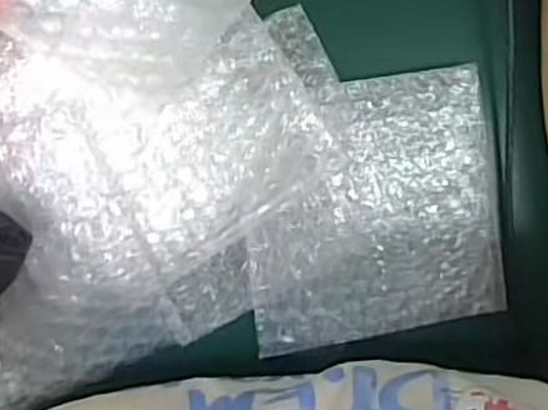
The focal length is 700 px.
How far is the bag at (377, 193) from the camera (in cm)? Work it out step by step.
Opposite edges: (377, 77), (377, 337)
Actual size ~ 12.8 cm
Apparent size = 337 - 77 = 260 px
Depth = focal length * actual size / apparent size = 700 * 12.8 / 260 = 34.5 cm
